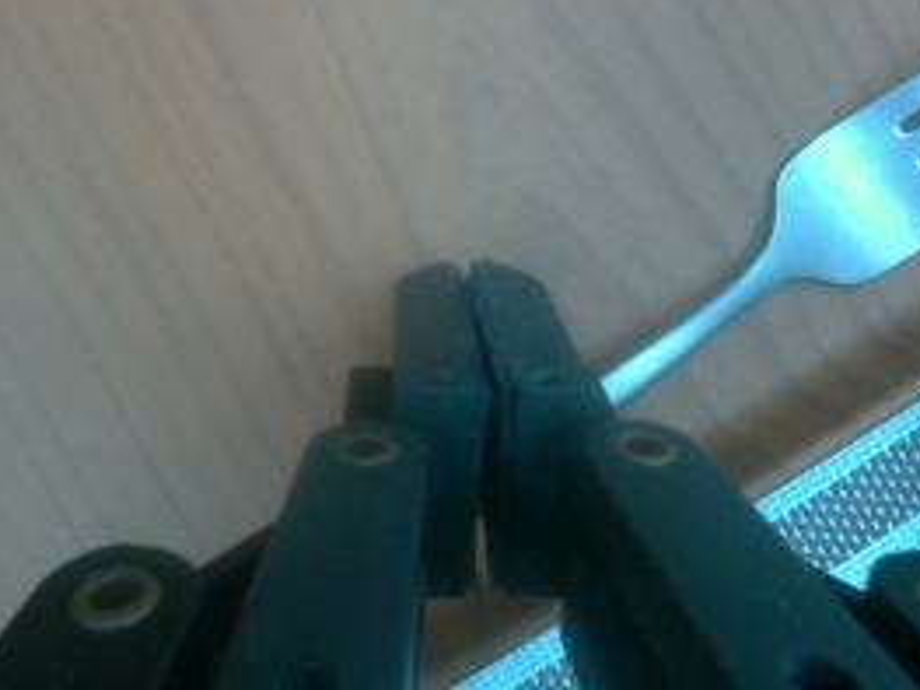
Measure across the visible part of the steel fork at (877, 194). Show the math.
True span ≈ 2.5 cm
Endpoints: (837, 124), (912, 254)
Span in pixels = √((912 − 837)² + (254 − 124)²) = 150 px
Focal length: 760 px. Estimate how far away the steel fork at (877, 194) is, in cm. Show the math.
Depth = focal length × true span ÷ span in pixels = 760 × 2.5 ÷ 150 = 12.7 cm
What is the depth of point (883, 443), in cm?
12.3
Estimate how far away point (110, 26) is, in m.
0.120
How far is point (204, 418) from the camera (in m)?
0.120
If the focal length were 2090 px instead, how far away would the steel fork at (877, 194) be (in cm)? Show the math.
Depth = focal length × true span ÷ span in pixels = 2090 × 2.5 ÷ 150 = 34.8 cm
